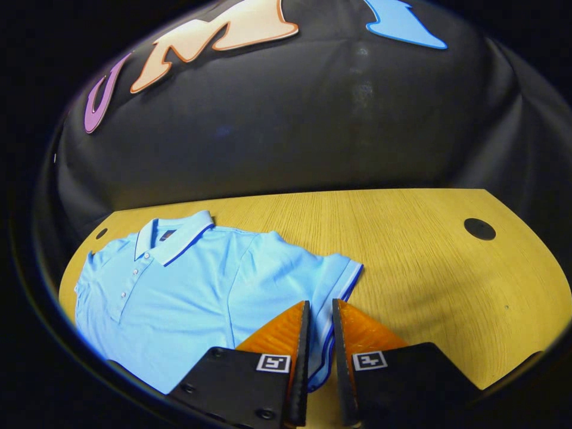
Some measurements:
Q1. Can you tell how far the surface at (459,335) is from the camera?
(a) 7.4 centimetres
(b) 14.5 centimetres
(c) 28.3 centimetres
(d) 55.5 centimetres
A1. (a) 7.4 centimetres

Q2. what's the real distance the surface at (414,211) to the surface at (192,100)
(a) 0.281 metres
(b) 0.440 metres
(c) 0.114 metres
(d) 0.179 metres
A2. (b) 0.440 metres

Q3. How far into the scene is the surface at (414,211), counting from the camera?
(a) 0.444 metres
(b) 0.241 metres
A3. (b) 0.241 metres

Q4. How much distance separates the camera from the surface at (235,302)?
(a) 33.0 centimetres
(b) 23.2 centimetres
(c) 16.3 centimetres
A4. (c) 16.3 centimetres

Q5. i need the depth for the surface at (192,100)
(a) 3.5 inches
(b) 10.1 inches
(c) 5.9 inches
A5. (b) 10.1 inches

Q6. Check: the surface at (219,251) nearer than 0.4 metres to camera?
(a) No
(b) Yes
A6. (b) Yes

